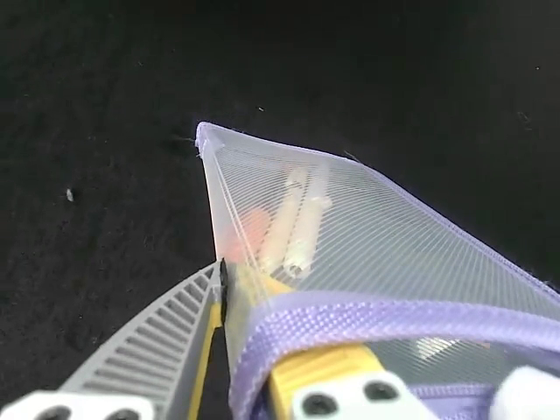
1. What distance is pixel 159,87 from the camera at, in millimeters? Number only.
276
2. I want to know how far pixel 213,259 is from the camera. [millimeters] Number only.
279
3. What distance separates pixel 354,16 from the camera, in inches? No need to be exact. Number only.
12
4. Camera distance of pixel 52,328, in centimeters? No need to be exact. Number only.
26
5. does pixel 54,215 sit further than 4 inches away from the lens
Yep.
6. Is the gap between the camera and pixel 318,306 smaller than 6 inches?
Yep.
